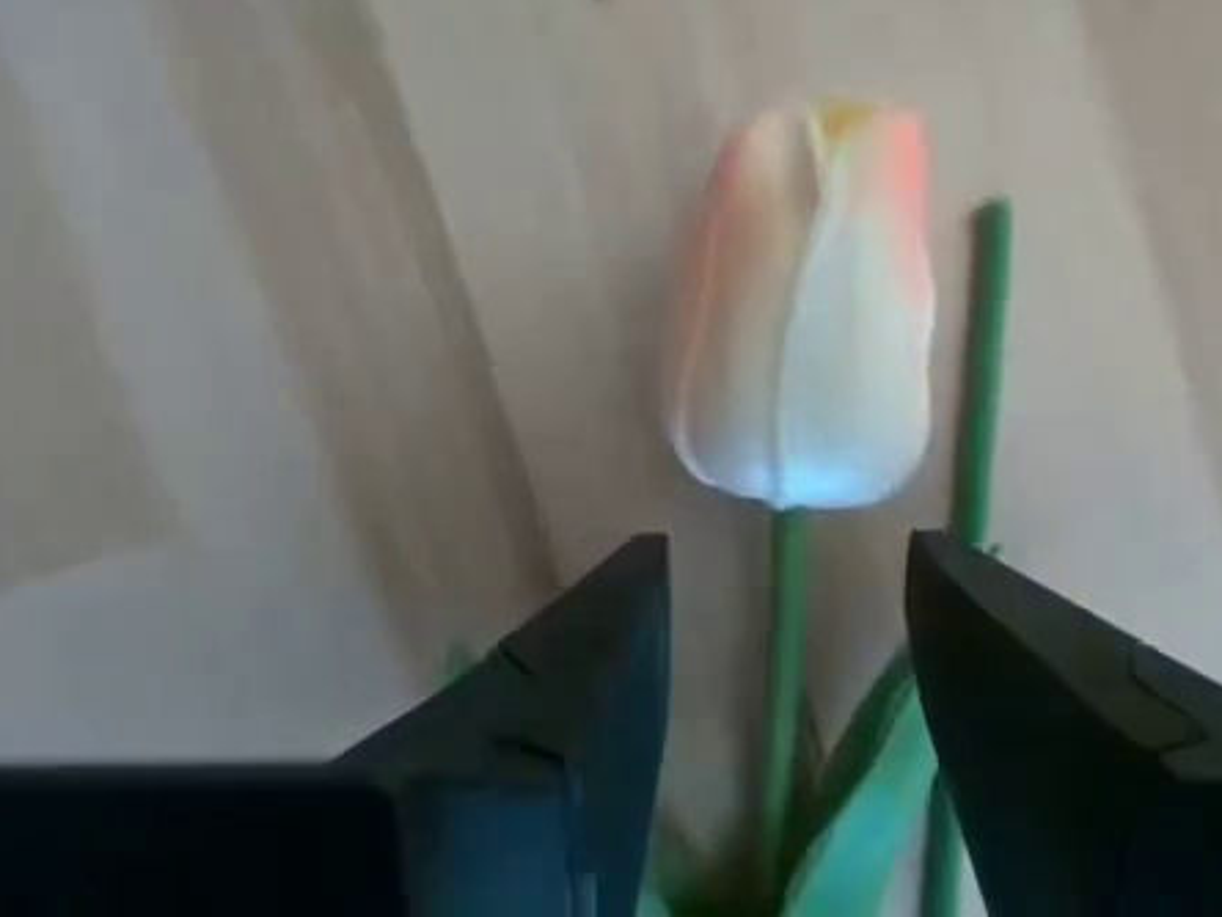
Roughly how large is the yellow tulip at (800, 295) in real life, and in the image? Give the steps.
Physical size ≈ 5.3 cm
Endpoints: (800, 108), (800, 505)
Size in pixels = 505 − 108 = 397 px
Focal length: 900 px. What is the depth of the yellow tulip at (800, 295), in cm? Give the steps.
Distance = focal length × physical size / size in pixels = 900 × 5.3 / 397 = 12.0 cm
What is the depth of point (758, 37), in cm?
14.7
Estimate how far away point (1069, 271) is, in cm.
15.2
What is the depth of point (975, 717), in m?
0.091
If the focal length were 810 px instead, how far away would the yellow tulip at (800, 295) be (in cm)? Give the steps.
Distance = focal length × physical size / size in pixels = 810 × 5.3 / 397 = 10.8 cm
